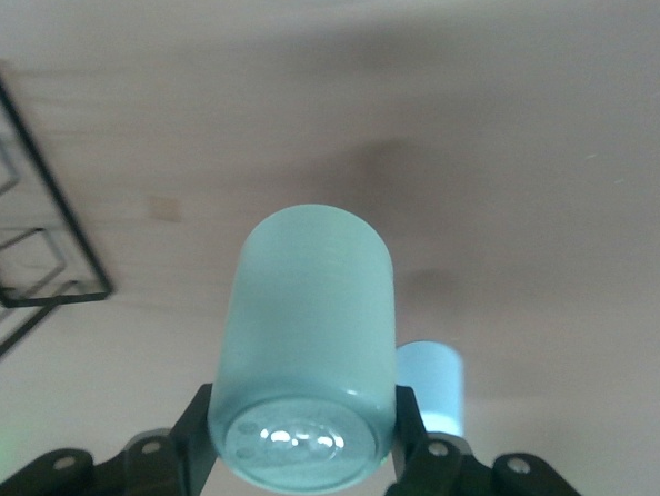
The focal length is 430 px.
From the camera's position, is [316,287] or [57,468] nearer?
[57,468]

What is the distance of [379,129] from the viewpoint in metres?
0.33

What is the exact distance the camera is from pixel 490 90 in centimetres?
30.2

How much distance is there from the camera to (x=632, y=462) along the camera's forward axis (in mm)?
489

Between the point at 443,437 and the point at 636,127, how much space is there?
0.30 meters

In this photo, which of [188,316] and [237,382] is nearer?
[237,382]

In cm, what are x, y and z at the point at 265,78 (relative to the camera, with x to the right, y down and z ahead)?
(-4.8, -12.5, 31.7)

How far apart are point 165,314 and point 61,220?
0.434 ft

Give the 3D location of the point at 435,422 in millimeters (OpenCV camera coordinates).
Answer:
(88, 147, 359)

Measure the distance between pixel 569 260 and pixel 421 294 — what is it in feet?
0.43

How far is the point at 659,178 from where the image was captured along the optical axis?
1.045ft

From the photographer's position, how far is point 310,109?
325 millimetres

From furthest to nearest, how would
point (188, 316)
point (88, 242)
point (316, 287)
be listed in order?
point (188, 316) > point (88, 242) > point (316, 287)

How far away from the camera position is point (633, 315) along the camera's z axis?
0.38m

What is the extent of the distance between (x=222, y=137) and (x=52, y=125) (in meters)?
0.14

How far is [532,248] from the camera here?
36.2 centimetres

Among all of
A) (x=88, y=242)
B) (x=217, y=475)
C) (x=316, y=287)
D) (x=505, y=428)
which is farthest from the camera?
(x=217, y=475)

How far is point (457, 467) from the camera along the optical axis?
10.6cm

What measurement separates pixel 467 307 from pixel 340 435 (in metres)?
0.30

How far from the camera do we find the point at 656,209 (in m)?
0.33

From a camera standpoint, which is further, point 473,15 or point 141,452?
point 473,15

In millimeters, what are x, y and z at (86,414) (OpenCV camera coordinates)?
(-320, 218, 564)

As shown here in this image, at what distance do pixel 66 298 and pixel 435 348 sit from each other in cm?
38.5
